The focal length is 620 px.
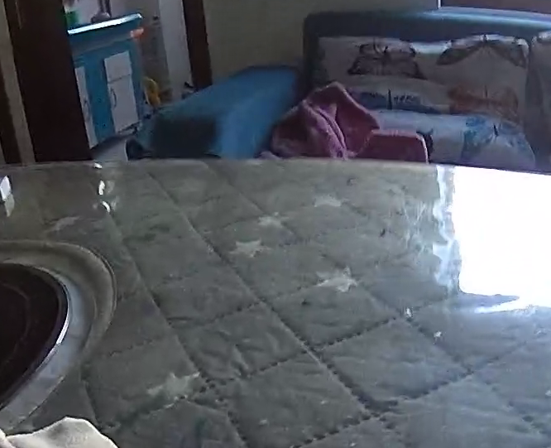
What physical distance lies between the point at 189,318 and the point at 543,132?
4.882ft

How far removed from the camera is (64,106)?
2.48 m

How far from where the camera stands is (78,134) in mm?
2564

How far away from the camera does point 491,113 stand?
1587 millimetres

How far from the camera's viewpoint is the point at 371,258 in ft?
1.21

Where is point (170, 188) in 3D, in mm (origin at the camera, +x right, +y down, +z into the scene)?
(-90, -32, 525)

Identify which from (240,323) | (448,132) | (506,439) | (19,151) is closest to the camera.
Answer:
(506,439)

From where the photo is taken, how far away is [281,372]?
0.27 m

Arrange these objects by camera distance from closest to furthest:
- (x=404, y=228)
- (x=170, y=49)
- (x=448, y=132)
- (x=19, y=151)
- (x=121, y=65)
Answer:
(x=404, y=228), (x=448, y=132), (x=19, y=151), (x=121, y=65), (x=170, y=49)

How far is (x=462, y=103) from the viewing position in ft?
5.26

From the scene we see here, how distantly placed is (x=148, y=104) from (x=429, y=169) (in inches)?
139.44

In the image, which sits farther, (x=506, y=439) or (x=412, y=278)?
(x=412, y=278)

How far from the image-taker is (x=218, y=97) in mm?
1466

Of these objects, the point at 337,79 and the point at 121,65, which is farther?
the point at 121,65

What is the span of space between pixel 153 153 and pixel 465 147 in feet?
2.41

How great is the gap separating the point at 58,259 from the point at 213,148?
0.87 meters

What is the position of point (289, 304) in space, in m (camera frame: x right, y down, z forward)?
(0.007, 0.043, 0.328)

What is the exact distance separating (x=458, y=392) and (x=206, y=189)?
0.31m

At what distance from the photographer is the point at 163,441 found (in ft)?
0.77

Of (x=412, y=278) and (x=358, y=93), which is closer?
(x=412, y=278)

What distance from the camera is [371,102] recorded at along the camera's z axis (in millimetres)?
1622

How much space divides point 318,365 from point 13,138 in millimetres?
2422

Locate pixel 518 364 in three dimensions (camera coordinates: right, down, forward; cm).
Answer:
(11.2, 6.1, 26.2)
